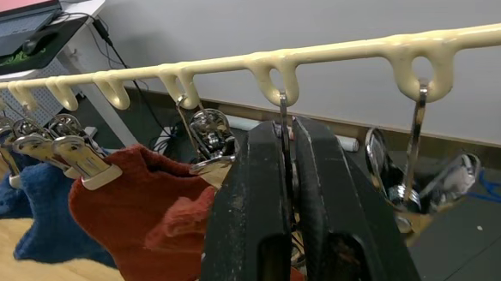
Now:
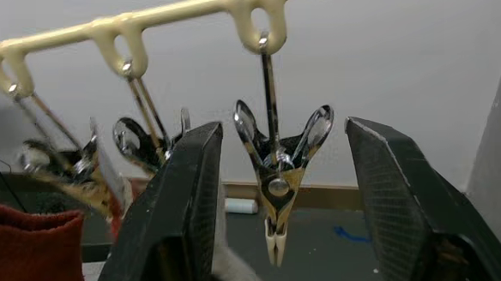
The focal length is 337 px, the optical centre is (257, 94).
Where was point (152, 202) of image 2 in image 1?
on the gripper
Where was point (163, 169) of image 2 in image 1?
on the gripper
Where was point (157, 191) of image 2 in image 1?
on the gripper
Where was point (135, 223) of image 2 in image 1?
on the gripper
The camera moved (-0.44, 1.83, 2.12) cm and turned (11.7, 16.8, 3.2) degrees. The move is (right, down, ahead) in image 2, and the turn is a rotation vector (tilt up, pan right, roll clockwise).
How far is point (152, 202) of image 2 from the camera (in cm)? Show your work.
Match in image 1: it moves with the camera, so can't triangulate
Estimated depth ≈ 6.6 cm
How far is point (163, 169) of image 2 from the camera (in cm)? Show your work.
Match in image 1: it moves with the camera, so can't triangulate
Estimated depth ≈ 7.5 cm
